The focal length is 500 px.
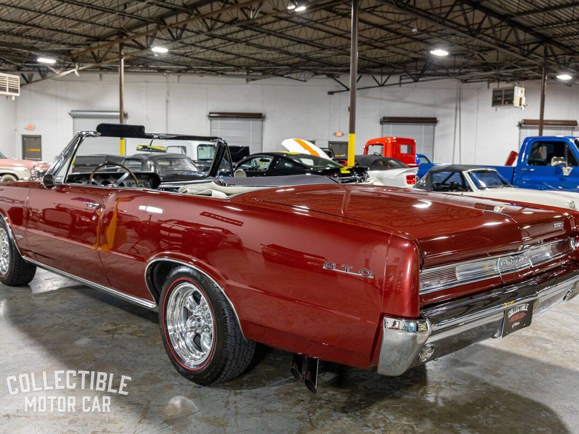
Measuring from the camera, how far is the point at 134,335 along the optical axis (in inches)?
137

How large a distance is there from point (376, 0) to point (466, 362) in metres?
10.1

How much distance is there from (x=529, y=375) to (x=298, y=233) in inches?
71.9

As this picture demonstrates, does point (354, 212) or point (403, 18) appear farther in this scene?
point (403, 18)

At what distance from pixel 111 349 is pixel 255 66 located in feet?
65.5

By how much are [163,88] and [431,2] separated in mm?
14312

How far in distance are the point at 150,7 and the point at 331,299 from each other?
567 inches

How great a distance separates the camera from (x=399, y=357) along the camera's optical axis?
193 cm

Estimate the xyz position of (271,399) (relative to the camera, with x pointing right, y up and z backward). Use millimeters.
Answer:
(-95, -939, -2596)

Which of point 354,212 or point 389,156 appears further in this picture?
point 389,156

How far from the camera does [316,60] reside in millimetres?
20280

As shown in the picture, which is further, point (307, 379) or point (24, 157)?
point (24, 157)

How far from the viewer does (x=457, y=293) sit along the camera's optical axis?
7.23 feet

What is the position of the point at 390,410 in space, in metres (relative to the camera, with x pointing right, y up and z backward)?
(0.50, -0.96, -2.51)

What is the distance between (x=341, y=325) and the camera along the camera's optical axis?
2.03 metres

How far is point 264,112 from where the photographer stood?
912 inches

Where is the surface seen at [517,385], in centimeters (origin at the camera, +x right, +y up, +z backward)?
(129, -95, -284)

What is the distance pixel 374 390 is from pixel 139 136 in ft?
8.87

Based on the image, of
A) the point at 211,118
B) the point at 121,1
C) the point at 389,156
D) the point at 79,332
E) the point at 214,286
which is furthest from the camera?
the point at 211,118

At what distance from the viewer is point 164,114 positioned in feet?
76.3

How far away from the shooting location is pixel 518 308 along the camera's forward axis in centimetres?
234

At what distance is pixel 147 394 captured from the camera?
263cm

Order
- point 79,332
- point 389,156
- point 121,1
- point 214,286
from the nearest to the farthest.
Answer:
1. point 214,286
2. point 79,332
3. point 121,1
4. point 389,156
